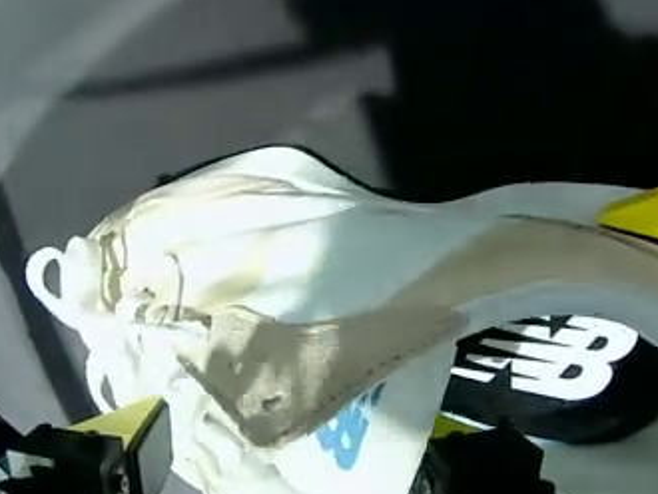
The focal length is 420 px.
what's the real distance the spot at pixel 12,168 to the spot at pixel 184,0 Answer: Best guess: 22.6 cm.
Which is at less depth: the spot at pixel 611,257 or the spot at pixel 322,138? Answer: The spot at pixel 611,257 is the nearer one.
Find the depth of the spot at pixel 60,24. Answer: It's roughly 20.9 cm from the lens.
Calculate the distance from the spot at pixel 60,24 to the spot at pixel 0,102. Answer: About 11.5 cm apart.
